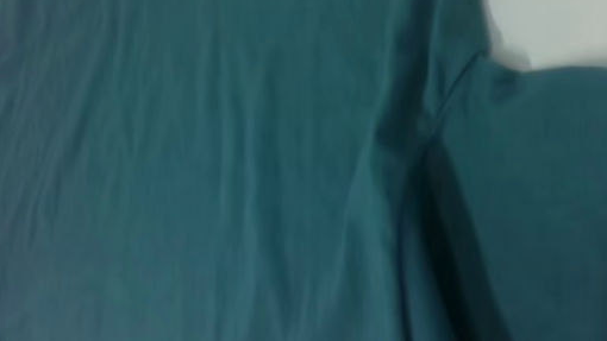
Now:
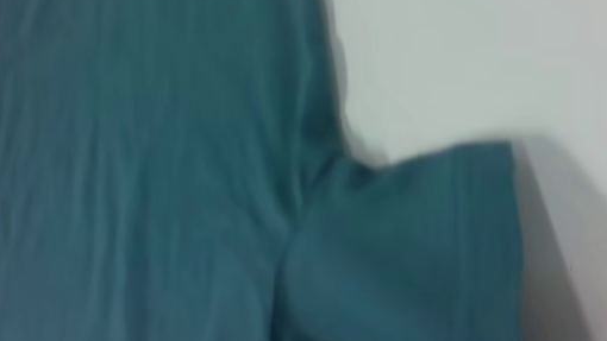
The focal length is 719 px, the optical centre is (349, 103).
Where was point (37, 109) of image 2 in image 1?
[155, 14]
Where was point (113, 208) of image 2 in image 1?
[241, 110]
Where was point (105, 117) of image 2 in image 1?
[226, 16]
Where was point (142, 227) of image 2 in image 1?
[273, 128]
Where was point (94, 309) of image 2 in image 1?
[227, 214]
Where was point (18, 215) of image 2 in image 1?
[143, 122]
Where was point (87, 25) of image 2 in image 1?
out of view
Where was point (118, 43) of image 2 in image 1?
out of view
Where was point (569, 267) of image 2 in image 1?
out of view
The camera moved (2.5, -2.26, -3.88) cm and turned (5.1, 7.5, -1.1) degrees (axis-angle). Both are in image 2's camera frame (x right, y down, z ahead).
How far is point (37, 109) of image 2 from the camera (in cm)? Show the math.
Same point in image 1: (155, 14)
Lens distortion: small
With the camera's turn undone = (155, 14) rotated by (-5.1, -7.5, 1.1) degrees = (53, 71)
Parallax in y = 71 - 109 = -38 px
Pixels from centre = 71 - 103 = -32 px
Depth = (focal length * move down - pixels from centre * move ahead) / parallax = (719 * (-2.26) - (-32) * (-3.88)) / (-38) = (-1624.94 - 124.16) / (-38) = -1749.1 / (-38) = 46.0 cm
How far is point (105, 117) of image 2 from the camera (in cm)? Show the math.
Same point in image 1: (226, 16)
Lens distortion: small
With the camera's turn undone = (226, 16) rotated by (-5.1, -7.5, 1.1) degrees = (129, 75)
Parallax in y = 75 - 117 = -42 px
Pixels from centre = 75 - 103 = -28 px
Depth = (focal length * move down - pixels from centre * move ahead) / parallax = (719 * (-2.26) - (-28) * (-3.88)) / (-42) = (-1624.94 - 108.64) / (-42) = -1733.58 / (-42) = 41.3 cm
